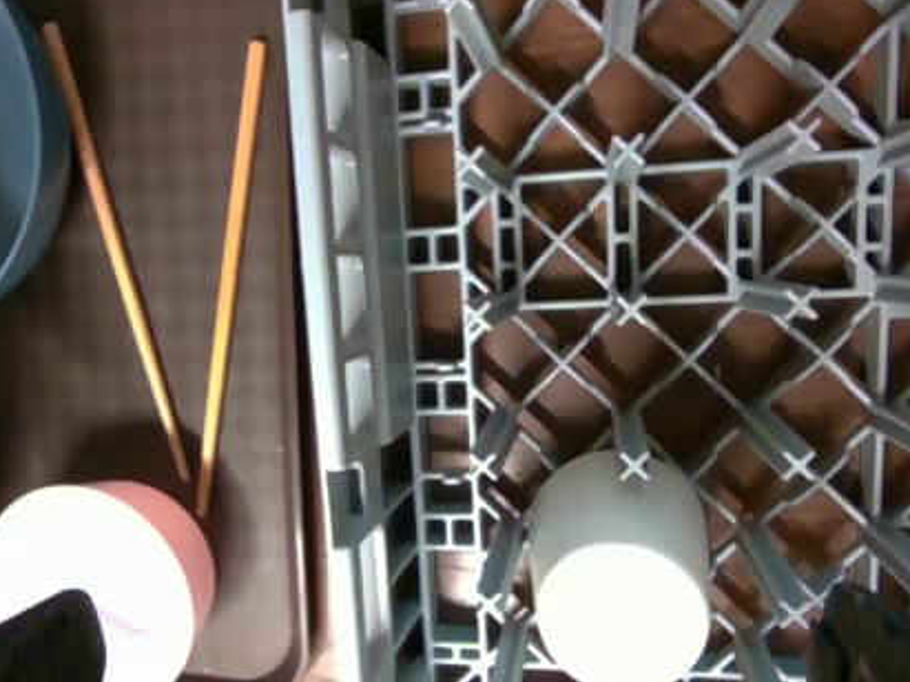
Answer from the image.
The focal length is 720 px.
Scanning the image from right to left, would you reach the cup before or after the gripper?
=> before
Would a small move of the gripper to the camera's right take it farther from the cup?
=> no
